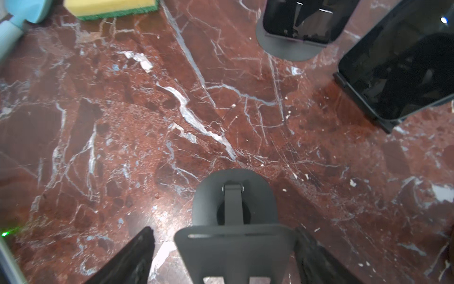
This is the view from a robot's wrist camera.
Prompt: What is the forward (approach-axis) distance from the jaw tips to the yellow sponge at column 85, row 9 in millimetres? Return JSON.
Response: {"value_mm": 196}

Prompt: I'm aiming for the black phone at column 314, row 21: left or right from here? Return JSON.
Response: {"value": "right"}

Prompt: fingertips to the black phone at column 314, row 21, forward component along the tool axis only in millimetres? Return JSON.
Response: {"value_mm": 105}

